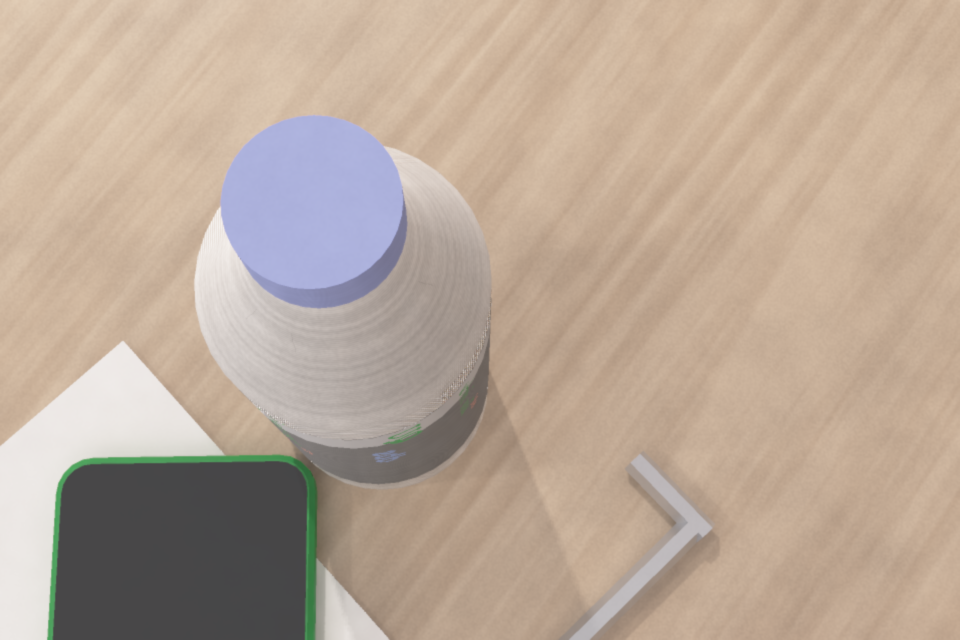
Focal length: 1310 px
Please tell me whether pixel (504, 245) or the bottle located at (349, 301) is farther from the camera.
It would be pixel (504, 245).
What's the camera depth reading for pixel (217, 598)? Measure in mm.
Close to 354 mm.
Find the depth of pixel (729, 372). Measure in mm.
About 378 mm from the camera.
Find out if pixel (480, 451) is farther than 900 mm from the camera
(yes/no)
No.
I'm checking: pixel (469, 181) further than 200 mm from the camera? (yes/no)
Yes.
How much distance separates the camera from pixel (89, 556)? Measure in mm.
I'd say 357 mm.
depth of pixel (809, 594)
Measure in mm.
It's roughly 364 mm from the lens.
